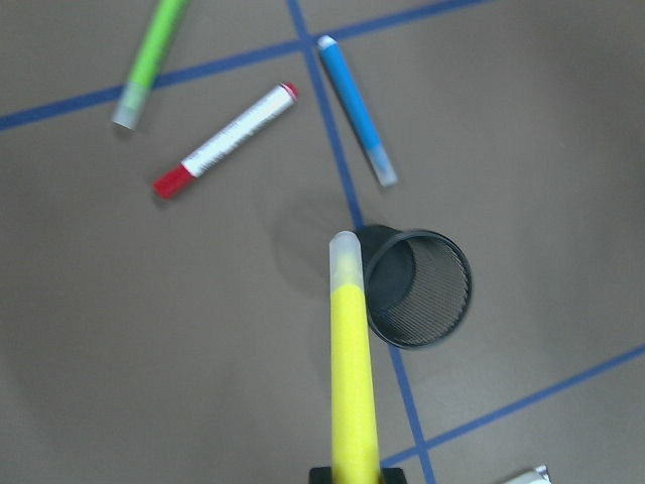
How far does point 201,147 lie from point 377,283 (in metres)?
0.20

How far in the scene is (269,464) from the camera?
43.7 cm

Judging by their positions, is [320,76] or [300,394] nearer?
[320,76]

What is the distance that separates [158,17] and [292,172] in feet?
0.53

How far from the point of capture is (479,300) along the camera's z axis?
1.536ft

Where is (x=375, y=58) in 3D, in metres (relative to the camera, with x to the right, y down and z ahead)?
(0.047, -0.165, 0.418)

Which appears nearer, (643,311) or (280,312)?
(280,312)

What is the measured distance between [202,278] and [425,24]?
303mm

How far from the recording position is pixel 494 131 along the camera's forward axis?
0.45 meters

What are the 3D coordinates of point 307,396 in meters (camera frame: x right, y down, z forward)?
(-0.014, 0.143, 0.439)

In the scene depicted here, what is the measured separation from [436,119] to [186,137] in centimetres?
22.7

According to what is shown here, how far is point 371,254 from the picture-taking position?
1.188 feet

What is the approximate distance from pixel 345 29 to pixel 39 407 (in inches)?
16.23

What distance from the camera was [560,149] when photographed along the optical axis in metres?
0.47

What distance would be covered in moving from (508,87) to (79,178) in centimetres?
39.4

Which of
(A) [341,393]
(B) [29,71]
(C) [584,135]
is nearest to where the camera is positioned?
(A) [341,393]

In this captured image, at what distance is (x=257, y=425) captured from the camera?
43.1cm

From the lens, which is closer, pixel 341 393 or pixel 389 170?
pixel 341 393

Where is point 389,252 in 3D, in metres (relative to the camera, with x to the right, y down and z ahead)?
(0.061, 0.008, 0.426)

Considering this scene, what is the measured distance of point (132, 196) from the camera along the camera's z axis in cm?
38.5

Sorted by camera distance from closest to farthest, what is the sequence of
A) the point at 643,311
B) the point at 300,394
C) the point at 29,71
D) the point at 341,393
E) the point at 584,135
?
the point at 341,393, the point at 29,71, the point at 300,394, the point at 584,135, the point at 643,311

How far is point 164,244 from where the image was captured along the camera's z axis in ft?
1.29

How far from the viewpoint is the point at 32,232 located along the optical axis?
371 millimetres
